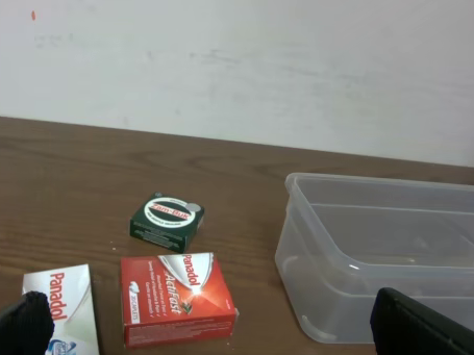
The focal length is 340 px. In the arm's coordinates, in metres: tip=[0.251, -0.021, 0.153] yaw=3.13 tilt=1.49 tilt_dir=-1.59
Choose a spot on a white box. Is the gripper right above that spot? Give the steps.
White box: at (72, 353)
Where the gripper would land: below the picture
Error right in the picture ≈ -0.064 m
Error up in the picture ≈ 0.069 m
Picture right, in the arm's axes = (cos(yaw), sin(yaw)) = (cos(3.13), sin(3.13)) = (-1.000, 0.012)
Picture up, in the arm's axes = (-sin(yaw), cos(yaw)) = (-0.012, -1.000)
Move = error right · picture right + error up · picture up = -0.064 · (-1.000, 0.012) + 0.069 · (-0.012, -1.000) = (0.063, -0.070) m
Target = tip + move = (0.251, -0.021) + (0.063, -0.070) = (0.314, -0.091) m
Length of the move = √(0.063² + (-0.070)²) = 0.094 m
Lined up (within 0.02 m)? 0.094 ≥ 0.02, so no
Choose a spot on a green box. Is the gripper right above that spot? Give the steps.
Green box: at (167, 220)
Where the gripper would land: below the picture
Error right in the picture ≈ -0.017 m
Error up in the picture ≈ 0.228 m
Picture right, in the arm's axes = (cos(yaw), sin(yaw)) = (cos(3.13), sin(3.13)) = (-1.000, 0.012)
Picture up, in the arm's axes = (-sin(yaw), cos(yaw)) = (-0.012, -1.000)
Move = error right · picture right + error up · picture up = -0.017 · (-1.000, 0.012) + 0.228 · (-0.012, -1.000) = (0.014, -0.228) m
Target = tip + move = (0.251, -0.021) + (0.014, -0.228) = (0.265, -0.249) m
Length of the move = √(0.014² + (-0.228)²) = 0.228 m
Lined up (within 0.02 m)? 0.228 ≥ 0.02, so no
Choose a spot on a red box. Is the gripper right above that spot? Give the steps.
Red box: at (178, 310)
Where the gripper would land: below the picture
Error right in the picture ≈ 0.004 m
Error up in the picture ≈ 0.110 m
Picture right, in the arm's axes = (cos(yaw), sin(yaw)) = (cos(3.13), sin(3.13)) = (-1.000, 0.012)
Picture up, in the arm's axes = (-sin(yaw), cos(yaw)) = (-0.012, -1.000)
Move = error right · picture right + error up · picture up = 0.004 · (-1.000, 0.012) + 0.110 · (-0.012, -1.000) = (-0.005, -0.110) m
Target = tip + move = (0.251, -0.021) + (-0.005, -0.110) = (0.246, -0.131) m
Length of the move = √((-0.005)² + (-0.110)²) = 0.110 m
Lined up (within 0.02 m)? 0.110 ≥ 0.02, so no
